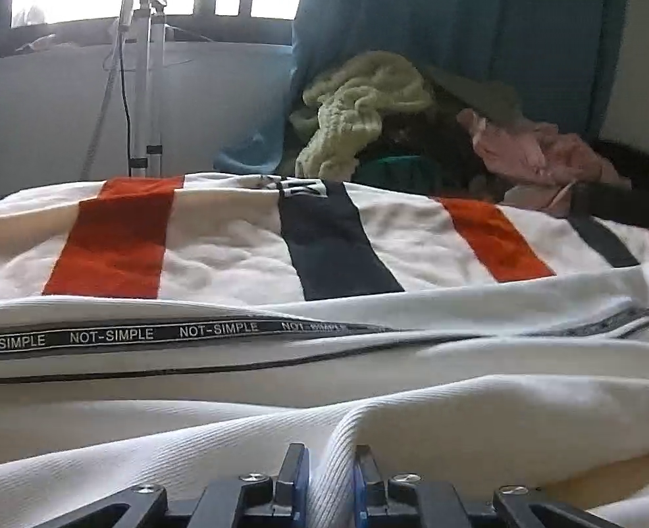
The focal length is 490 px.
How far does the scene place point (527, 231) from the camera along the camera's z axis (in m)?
0.62

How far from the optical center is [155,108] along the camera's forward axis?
148.6 cm

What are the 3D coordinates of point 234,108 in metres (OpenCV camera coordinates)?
(-0.298, -0.528, 1.596)

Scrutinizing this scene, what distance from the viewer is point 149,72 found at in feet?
4.70

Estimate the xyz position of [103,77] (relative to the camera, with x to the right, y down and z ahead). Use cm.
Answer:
(-71.6, -63.5, 143.1)

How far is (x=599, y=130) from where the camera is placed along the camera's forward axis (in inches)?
78.39

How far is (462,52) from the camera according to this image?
1.69 m

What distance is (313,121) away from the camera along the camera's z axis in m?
1.47

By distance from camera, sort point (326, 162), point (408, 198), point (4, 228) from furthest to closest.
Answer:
point (326, 162)
point (408, 198)
point (4, 228)

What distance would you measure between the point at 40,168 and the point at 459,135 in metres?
1.34

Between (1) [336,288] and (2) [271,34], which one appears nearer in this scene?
(1) [336,288]

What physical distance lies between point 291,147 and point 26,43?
102.8 cm

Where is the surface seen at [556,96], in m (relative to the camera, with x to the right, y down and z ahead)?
(0.976, -0.748, 1.872)

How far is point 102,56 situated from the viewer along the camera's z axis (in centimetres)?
141.0

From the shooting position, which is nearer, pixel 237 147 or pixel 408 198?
pixel 408 198

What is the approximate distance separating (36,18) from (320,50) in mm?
1028

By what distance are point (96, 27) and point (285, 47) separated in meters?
0.66

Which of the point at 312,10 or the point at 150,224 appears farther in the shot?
the point at 312,10

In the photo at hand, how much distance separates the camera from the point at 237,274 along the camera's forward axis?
0.43 metres

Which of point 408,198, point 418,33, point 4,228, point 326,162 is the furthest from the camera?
point 418,33

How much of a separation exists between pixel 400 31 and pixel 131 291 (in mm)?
1541

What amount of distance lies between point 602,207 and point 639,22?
1235mm

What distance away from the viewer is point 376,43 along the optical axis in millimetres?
1573
